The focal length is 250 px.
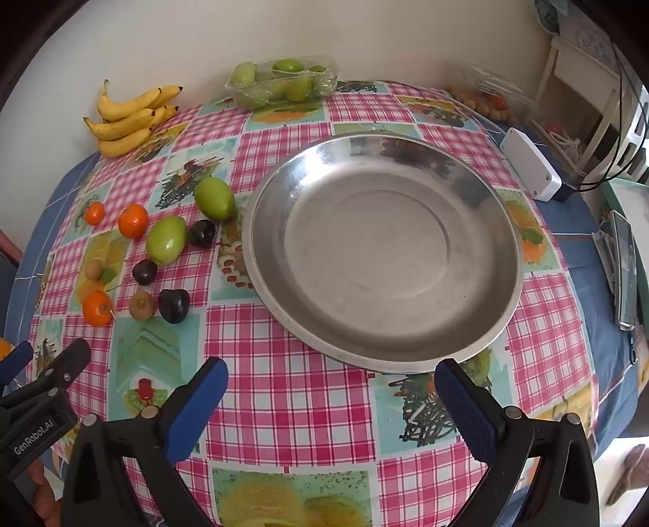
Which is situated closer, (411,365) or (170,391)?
(411,365)

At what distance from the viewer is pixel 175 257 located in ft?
0.652

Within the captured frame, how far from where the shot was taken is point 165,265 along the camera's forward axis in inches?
8.16

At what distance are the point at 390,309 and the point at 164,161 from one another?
1.213 ft

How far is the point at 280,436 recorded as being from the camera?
14.7 centimetres

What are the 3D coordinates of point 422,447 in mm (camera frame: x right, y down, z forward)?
(65, 112, 138)

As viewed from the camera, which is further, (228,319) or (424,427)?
(228,319)

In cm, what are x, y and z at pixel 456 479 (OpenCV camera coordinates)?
(9.2, 14.1, 12.2)

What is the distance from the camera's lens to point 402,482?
12.7cm

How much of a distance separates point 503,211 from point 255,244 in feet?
0.719

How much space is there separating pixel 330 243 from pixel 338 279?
0.035m

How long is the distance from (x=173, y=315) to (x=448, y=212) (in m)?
0.263

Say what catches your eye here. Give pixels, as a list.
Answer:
- white box (531, 163)
- phone (625, 267)
- clear punnet (482, 100)

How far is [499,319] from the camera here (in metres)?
0.142

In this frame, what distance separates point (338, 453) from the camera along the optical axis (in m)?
0.141

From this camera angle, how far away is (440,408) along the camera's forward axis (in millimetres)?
150

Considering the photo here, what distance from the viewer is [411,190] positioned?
23.1 centimetres

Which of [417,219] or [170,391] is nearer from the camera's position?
[170,391]
